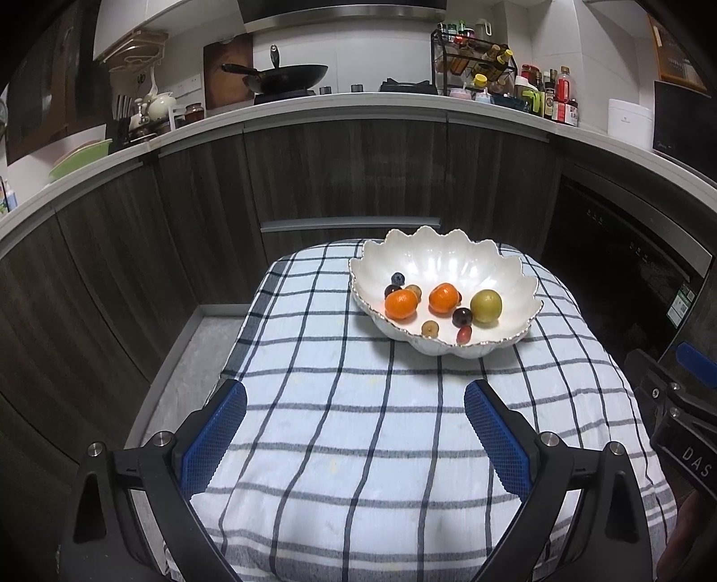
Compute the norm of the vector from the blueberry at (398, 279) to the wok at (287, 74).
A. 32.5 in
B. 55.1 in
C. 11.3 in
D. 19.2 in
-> A
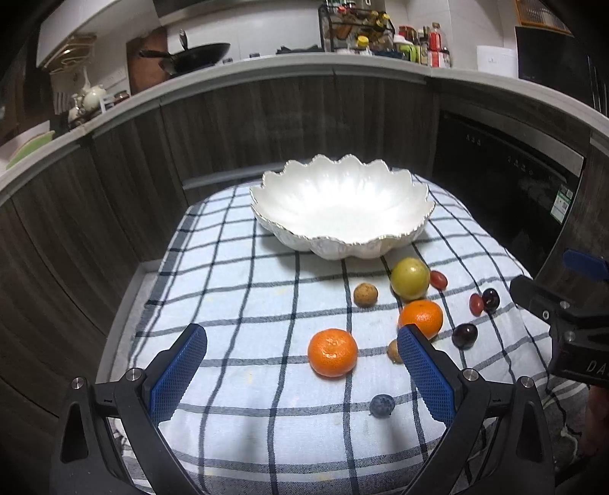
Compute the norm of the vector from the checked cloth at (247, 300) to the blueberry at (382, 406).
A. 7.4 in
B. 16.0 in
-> A
